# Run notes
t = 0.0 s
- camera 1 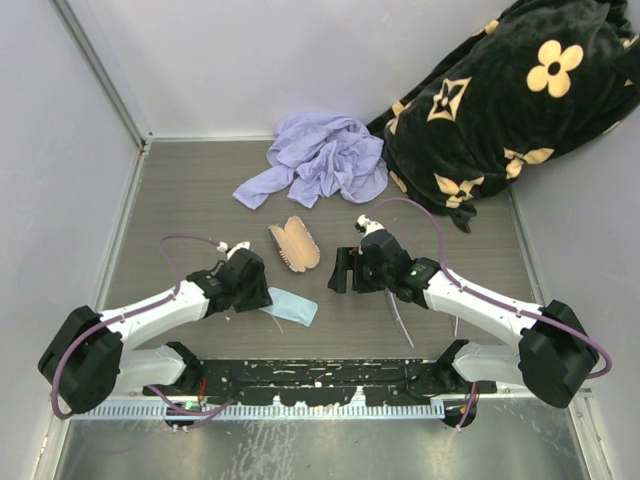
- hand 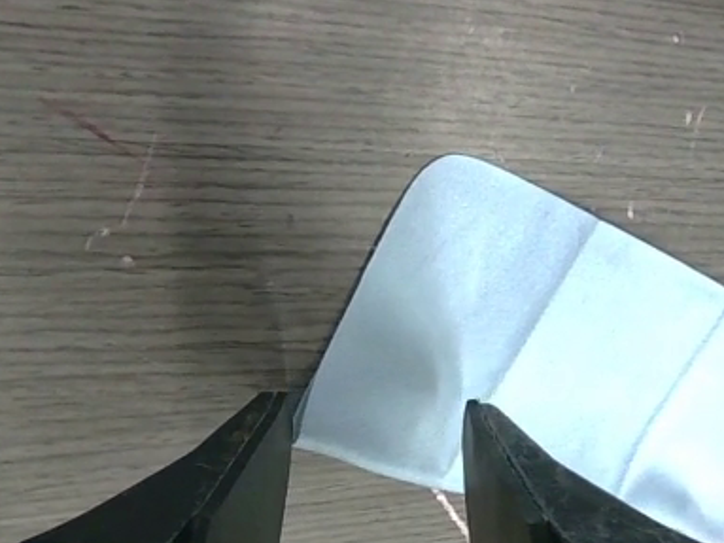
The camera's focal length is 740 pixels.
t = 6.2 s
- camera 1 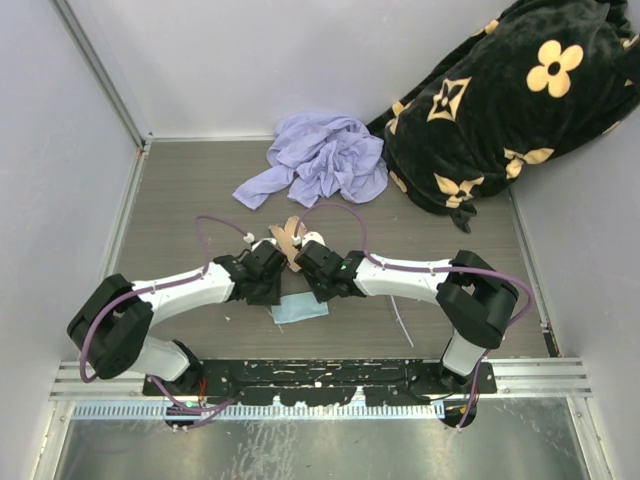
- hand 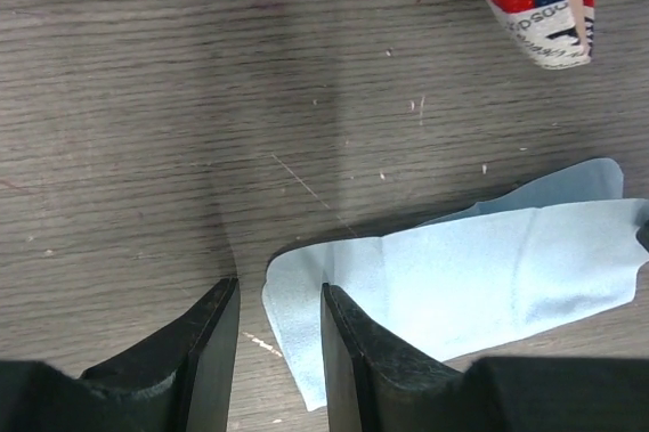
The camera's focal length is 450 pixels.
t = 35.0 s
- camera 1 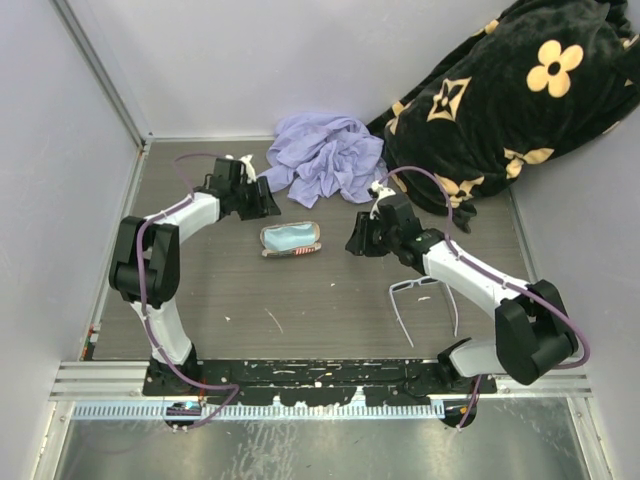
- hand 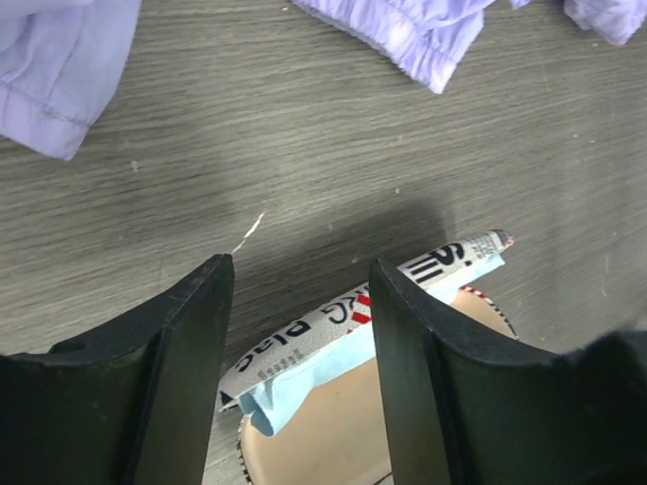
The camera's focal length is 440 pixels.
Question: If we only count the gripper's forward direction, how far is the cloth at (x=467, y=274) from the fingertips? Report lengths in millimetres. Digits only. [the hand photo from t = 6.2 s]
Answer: 9

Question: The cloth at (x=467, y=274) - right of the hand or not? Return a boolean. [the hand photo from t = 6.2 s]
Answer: true

